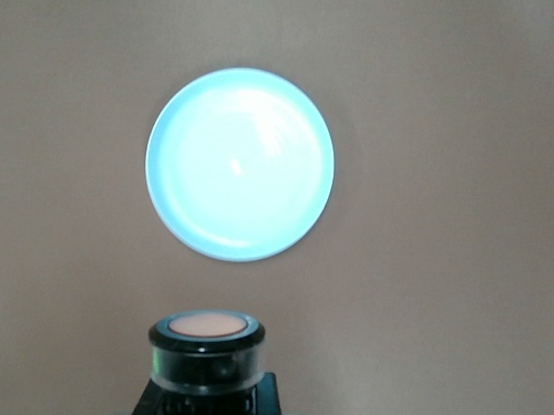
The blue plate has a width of 0.186 m.
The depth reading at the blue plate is 0.437 m.
